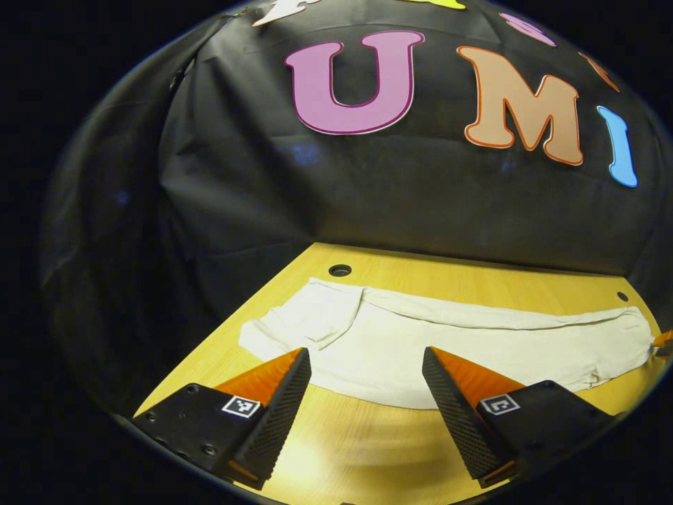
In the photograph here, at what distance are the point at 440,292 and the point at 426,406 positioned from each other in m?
0.275

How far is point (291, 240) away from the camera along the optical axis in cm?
63.1

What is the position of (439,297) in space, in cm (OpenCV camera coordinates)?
(20.3, 10.2, 40.6)

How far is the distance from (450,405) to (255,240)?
2.070 ft

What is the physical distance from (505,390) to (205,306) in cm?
85.0

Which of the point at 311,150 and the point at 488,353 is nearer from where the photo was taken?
the point at 488,353

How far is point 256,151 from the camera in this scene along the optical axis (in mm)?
502

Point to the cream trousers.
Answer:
[451,341]

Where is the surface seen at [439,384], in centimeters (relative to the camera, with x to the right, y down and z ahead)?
(5.4, 8.3, 9.5)

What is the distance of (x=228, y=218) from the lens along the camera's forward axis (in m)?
0.584

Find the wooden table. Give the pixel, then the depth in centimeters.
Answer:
(479, 284), 41.7 centimeters

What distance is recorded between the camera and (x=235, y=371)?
10.93 inches

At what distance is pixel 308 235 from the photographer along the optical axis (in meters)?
0.628

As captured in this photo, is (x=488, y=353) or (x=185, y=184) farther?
(x=185, y=184)

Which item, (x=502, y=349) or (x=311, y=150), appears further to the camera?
(x=311, y=150)

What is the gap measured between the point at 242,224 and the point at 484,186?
2.018 ft

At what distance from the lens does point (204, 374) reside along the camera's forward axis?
0.263 meters

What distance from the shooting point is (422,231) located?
49.4 cm

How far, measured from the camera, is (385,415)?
199mm
